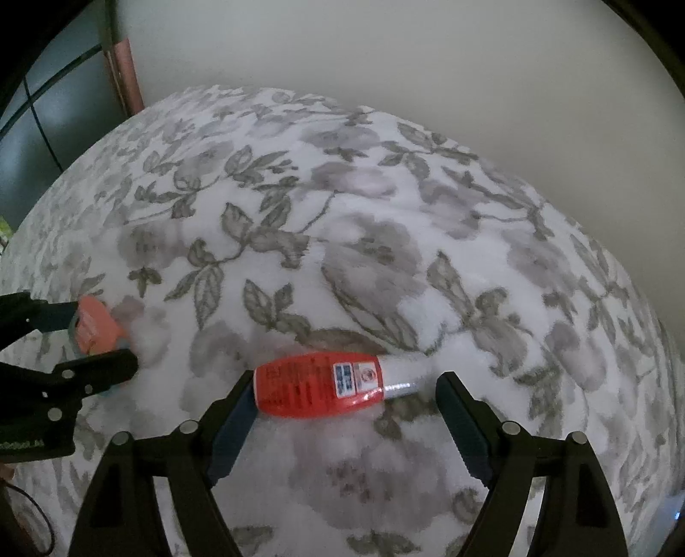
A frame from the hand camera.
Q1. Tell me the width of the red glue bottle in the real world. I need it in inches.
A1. 1.0

